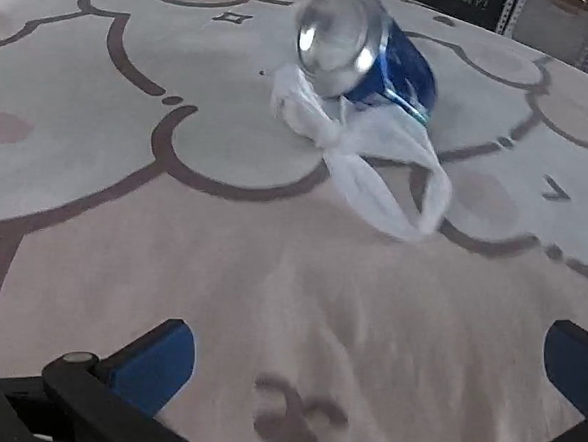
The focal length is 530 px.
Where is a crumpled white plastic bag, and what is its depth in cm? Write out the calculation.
Position in the image: (371, 152)
Endpoints: (329, 172), (403, 112)
Size in pixels = sqrt((403 - 329)**2 + (172 - 112)**2) = 95 px
Actual size ~ 5.0 cm
Depth = focal length * actual size / size in pixels = 530 * 5.0 / 95 = 27.9 cm
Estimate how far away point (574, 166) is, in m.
0.385
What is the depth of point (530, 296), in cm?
26.7
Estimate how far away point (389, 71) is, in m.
0.269
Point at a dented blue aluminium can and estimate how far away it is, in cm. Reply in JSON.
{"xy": [367, 52], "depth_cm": 25.7}
